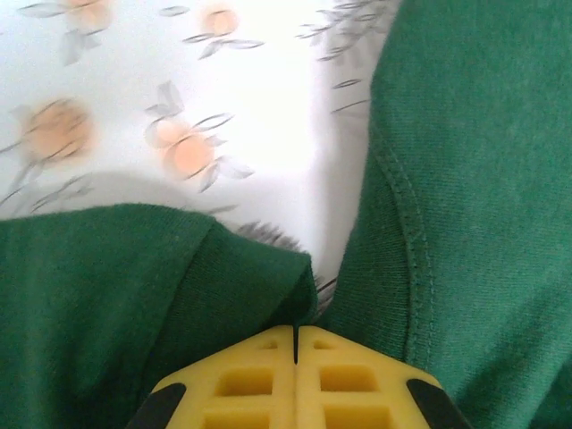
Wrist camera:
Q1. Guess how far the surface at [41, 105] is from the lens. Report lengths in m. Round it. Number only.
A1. 0.10

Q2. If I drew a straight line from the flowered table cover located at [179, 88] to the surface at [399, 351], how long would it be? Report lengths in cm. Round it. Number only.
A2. 9

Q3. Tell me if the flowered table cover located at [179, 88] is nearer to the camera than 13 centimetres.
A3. yes

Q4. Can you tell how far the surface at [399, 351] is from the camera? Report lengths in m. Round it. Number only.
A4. 0.08

